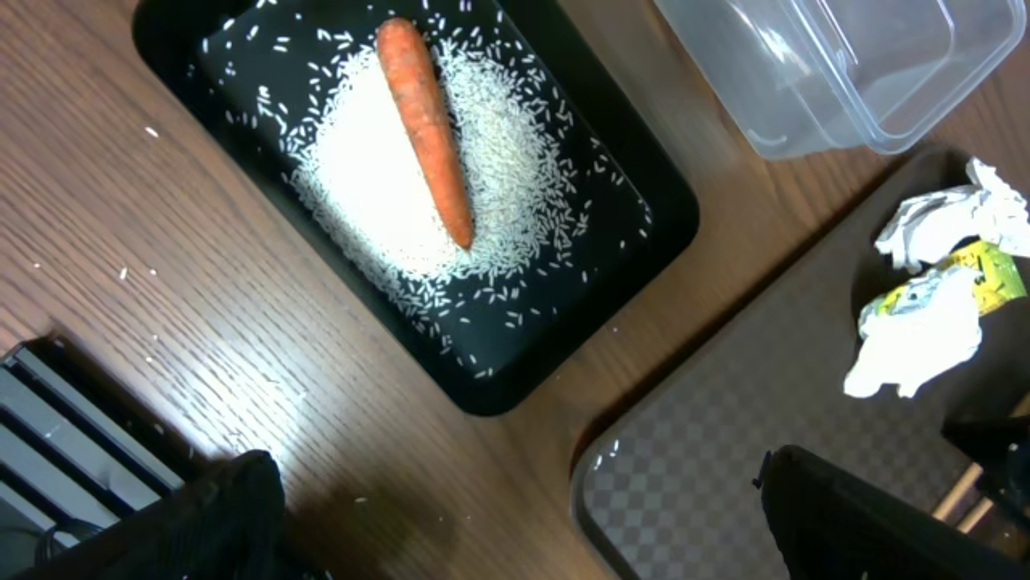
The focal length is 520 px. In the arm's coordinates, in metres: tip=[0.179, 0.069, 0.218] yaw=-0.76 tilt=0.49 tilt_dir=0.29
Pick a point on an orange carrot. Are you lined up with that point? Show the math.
Orange carrot: pixel (406, 63)
Going straight down, the gripper lands at: (420, 333)
Gap right in the picture ≈ -0.010 m
Gap up in the picture ≈ 0.148 m
Picture right, in the arm's axes = (cos(yaw), sin(yaw)) = (cos(-0.76), sin(-0.76)) = (0.725, -0.689)
Picture up, in the arm's axes = (-sin(yaw), cos(yaw)) = (0.689, 0.725)
Move = gap right · picture right + gap up · picture up = -0.010 · (0.725, -0.689) + 0.148 · (0.689, 0.725) = (0.095, 0.114) m
New position = tip + move = (0.179, 0.069) + (0.095, 0.114) = (0.274, 0.183) m
Length of the move = √(0.095² + 0.114²) = 0.148 m
Lined up (within 0.02 m)? 0.148 ≥ 0.02, so no
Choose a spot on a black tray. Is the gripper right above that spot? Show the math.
Black tray: pixel (649, 203)
Going straight down, the gripper lands at: (420, 333)
Gap right in the picture ≈ 0.148 m
Gap up in the picture ≈ 0.083 m
Picture right, in the arm's axes = (cos(yaw), sin(yaw)) = (cos(-0.76), sin(-0.76)) = (0.725, -0.689)
Picture up, in the arm's axes = (-sin(yaw), cos(yaw)) = (0.689, 0.725)
Move = gap right · picture right + gap up · picture up = 0.148 · (0.725, -0.689) + 0.083 · (0.689, 0.725) = (0.164, -0.042) m
New position = tip + move = (0.179, 0.069) + (0.164, -0.042) = (0.343, 0.027) m
Length of the move = √(0.164² + (-0.042)²) = 0.169 m
Lined up (within 0.02 m)? 0.169 ≥ 0.02, so no
